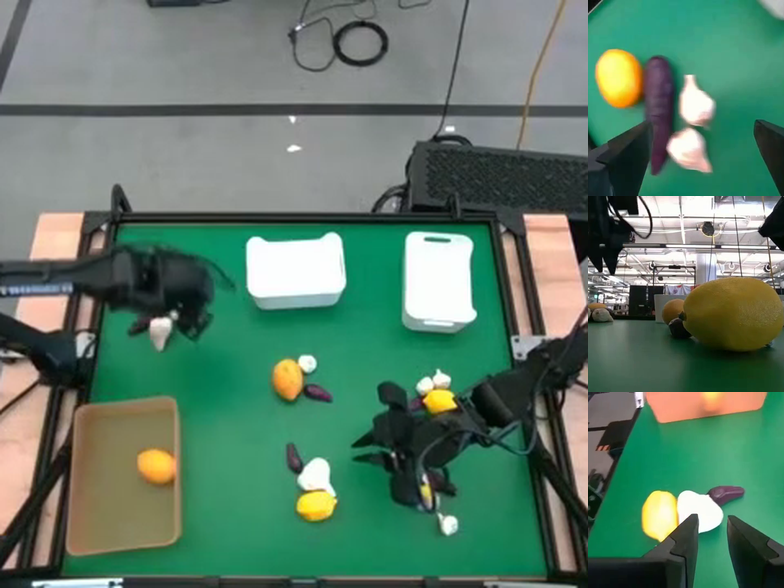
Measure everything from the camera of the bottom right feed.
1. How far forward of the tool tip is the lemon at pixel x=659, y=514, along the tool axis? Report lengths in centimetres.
9.3 cm.
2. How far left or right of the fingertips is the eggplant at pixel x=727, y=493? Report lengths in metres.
Right 0.032 m.
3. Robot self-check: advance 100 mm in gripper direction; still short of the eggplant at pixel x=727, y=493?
Yep.
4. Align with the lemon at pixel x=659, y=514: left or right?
Left.
